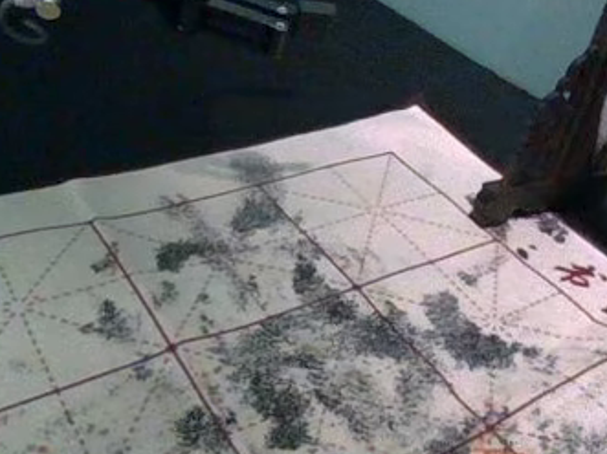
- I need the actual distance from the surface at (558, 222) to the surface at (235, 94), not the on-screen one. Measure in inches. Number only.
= 9.2
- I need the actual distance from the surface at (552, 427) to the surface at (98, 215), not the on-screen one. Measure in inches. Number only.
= 9.8
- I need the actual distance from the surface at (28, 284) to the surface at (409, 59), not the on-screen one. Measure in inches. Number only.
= 14.5
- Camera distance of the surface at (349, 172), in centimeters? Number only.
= 44.6
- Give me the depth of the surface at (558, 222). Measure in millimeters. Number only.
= 426
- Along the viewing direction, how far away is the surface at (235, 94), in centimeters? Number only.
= 51.0
